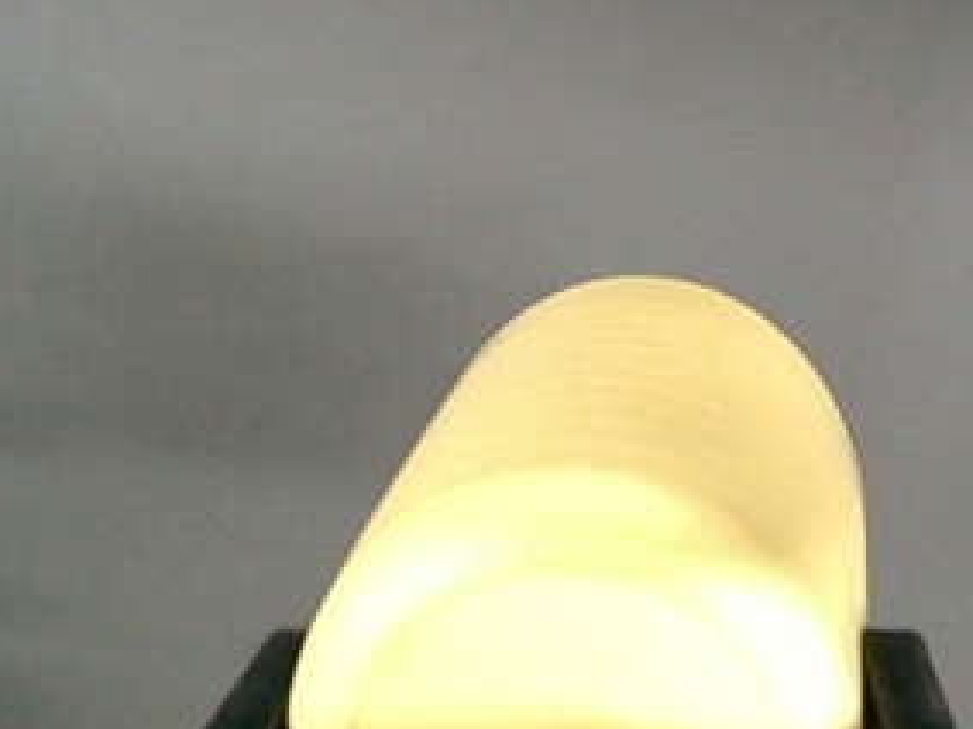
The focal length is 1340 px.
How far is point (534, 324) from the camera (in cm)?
18.8
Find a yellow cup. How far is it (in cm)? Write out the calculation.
Pixel: (572, 710)
Endpoints: (306, 649), (859, 669)
Size in pixels = sqrt((859 - 306)^2 + (669 - 649)^2) = 553 px
True size ≈ 5.6 cm
Depth = focal length * true size / size in pixels = 1340 * 5.6 / 553 = 13.6 cm
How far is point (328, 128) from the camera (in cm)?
46.4
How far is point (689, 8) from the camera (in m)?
0.452
